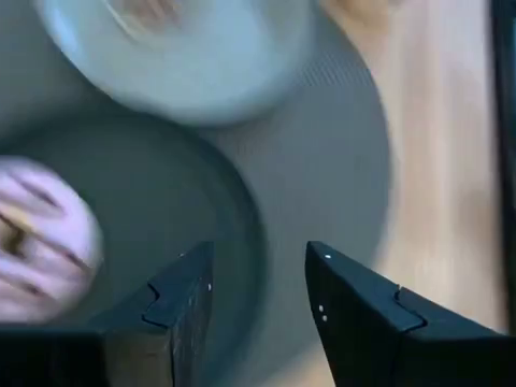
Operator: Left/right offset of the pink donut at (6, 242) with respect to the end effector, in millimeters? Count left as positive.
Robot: 122
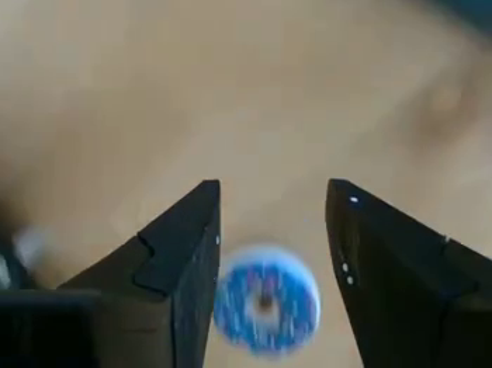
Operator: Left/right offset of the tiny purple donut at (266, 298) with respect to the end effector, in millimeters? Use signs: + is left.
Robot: -12
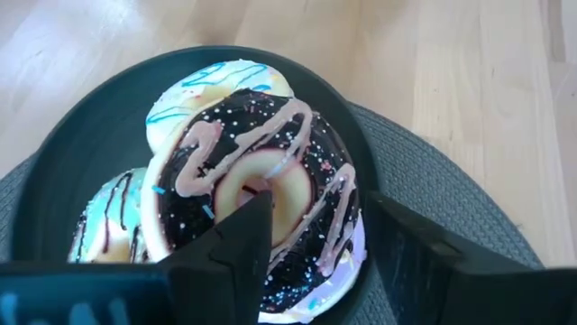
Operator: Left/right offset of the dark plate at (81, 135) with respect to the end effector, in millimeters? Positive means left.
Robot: 134
